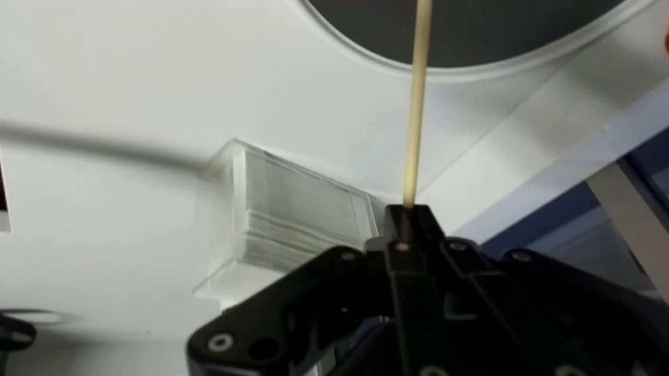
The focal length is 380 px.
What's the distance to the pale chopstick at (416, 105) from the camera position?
Around 178 millimeters
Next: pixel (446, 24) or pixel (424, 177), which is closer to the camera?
Pixel (446, 24)
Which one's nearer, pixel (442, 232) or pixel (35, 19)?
Pixel (442, 232)
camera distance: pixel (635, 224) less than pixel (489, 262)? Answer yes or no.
No
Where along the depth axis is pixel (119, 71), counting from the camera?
Around 392 millimeters
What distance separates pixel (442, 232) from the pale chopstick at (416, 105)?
Around 66 millimeters
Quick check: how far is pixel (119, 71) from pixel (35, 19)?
Around 75 millimeters
